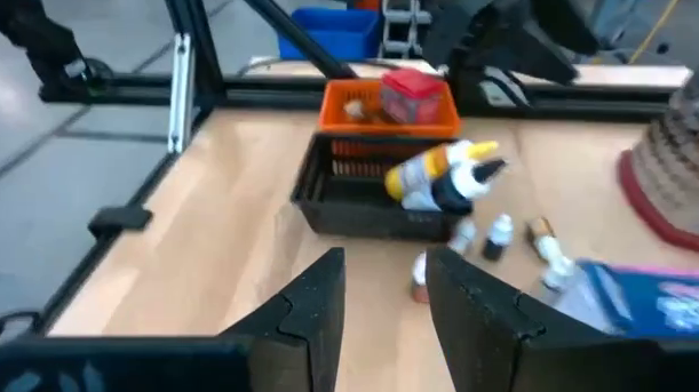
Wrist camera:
Prompt: Depth-wise, the surface at [187, 29] or the surface at [592, 320]: which comes first?
Response: the surface at [592, 320]

Prompt: Could you estimate how far the surface at [516, 308] is from the camera?
Response: 6.7 centimetres

Prompt: Please tell me the depth of the surface at [611, 48] as seen from the camera.
Response: 254.3 centimetres

Prompt: How far off is the surface at [588, 296] from whoever took this picture?
Response: 17.7 centimetres

